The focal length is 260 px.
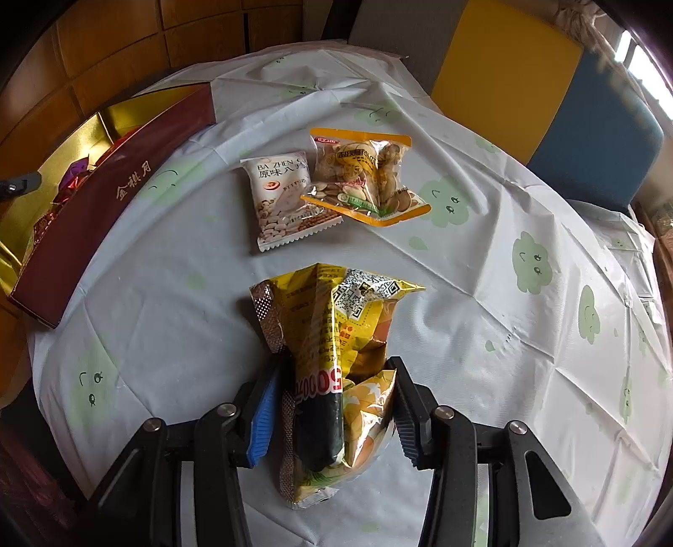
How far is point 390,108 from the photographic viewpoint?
0.233 m

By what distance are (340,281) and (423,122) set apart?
0.260 metres

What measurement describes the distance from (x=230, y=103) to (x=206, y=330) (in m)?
0.292

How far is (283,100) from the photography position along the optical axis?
240 millimetres

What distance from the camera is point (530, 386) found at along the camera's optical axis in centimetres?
12.6

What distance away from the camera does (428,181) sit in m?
0.193

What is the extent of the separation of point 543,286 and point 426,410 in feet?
0.553

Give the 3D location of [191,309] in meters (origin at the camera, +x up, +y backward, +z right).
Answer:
(-0.009, -0.127, -0.079)

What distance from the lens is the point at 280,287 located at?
0.123 m

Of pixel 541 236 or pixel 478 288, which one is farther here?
pixel 541 236

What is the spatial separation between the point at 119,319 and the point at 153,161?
5.58 inches

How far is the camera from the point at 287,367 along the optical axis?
0.109m

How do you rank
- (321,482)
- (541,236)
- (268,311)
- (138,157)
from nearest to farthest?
(321,482) < (268,311) < (138,157) < (541,236)

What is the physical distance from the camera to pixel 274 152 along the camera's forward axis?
0.190 meters

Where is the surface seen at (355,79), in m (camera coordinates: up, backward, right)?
(0.329, -0.295, 0.033)

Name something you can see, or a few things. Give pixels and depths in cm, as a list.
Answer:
- white nut packet (284, 200): 14.6 cm
- white cloth (504, 236): 17.6 cm
- yellow snack bag (332, 362): 8.8 cm
- orange-edged nut packet (363, 175): 15.1 cm

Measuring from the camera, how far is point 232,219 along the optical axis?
0.155m

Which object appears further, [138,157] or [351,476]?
[138,157]
